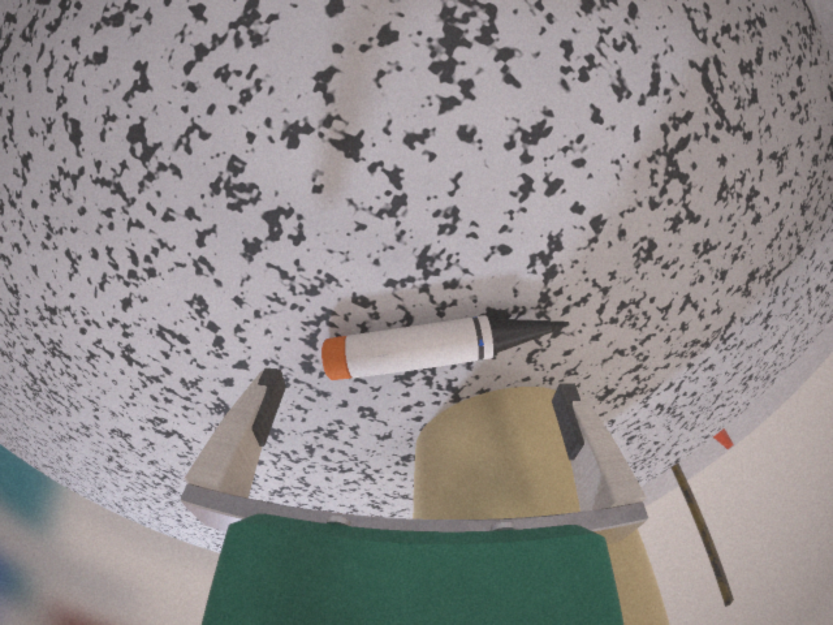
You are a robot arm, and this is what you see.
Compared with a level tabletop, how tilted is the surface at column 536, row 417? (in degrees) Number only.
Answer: 84
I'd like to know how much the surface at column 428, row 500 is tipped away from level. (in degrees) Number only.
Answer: 86
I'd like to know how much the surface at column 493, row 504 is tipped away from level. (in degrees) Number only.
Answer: 86
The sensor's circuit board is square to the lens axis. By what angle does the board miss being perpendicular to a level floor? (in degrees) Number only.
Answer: 52
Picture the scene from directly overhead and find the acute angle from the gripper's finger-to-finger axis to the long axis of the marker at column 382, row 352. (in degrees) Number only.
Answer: 11
